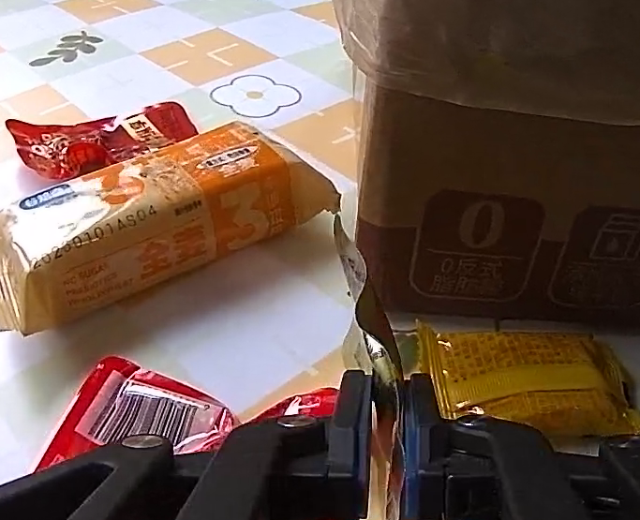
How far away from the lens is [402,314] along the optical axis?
22.8cm

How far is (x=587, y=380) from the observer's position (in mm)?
195

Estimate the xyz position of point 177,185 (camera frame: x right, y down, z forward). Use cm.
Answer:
(-4.7, -2.4, 22.5)

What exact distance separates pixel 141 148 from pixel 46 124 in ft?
0.199

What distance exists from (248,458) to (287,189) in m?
0.157

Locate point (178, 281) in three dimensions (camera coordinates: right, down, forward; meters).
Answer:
(-0.048, 0.007, 0.235)

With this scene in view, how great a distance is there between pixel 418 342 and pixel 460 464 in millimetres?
116

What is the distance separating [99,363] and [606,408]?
15.0 cm

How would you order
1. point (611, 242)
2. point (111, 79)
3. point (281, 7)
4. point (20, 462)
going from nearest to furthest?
1. point (20, 462)
2. point (611, 242)
3. point (111, 79)
4. point (281, 7)

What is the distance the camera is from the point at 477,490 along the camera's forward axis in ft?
0.328

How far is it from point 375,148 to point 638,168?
75mm

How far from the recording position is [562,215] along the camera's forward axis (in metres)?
0.196

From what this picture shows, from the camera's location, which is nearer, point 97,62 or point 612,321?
point 612,321

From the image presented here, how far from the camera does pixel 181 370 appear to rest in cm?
20.8

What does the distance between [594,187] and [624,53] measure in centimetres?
4.4

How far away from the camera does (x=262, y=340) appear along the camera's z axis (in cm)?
21.9

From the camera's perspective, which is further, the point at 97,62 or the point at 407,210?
the point at 97,62

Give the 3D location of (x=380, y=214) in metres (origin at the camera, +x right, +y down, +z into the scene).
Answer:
(0.017, -0.013, 0.201)

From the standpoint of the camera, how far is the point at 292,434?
10.5 cm

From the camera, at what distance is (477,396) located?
0.630 feet

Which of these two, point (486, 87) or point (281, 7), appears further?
point (281, 7)

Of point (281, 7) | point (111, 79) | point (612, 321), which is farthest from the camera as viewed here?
point (281, 7)

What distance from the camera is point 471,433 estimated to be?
0.108 metres
